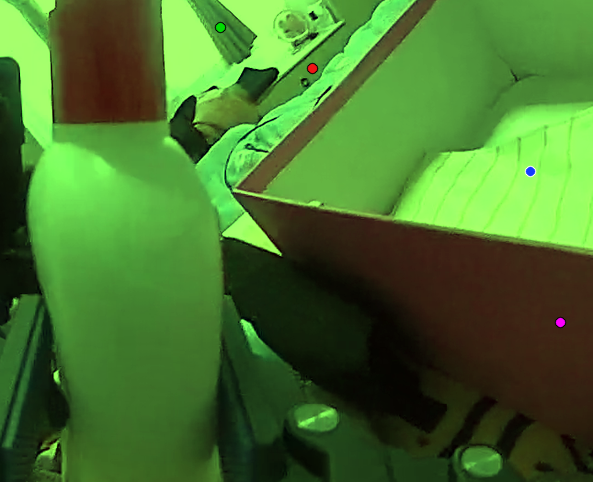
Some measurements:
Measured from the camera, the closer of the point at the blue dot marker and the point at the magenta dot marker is the point at the magenta dot marker.
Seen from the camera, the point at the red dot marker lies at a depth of 258.8 cm.
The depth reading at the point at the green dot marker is 259.1 cm.
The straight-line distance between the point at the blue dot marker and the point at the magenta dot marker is 17.8 cm.
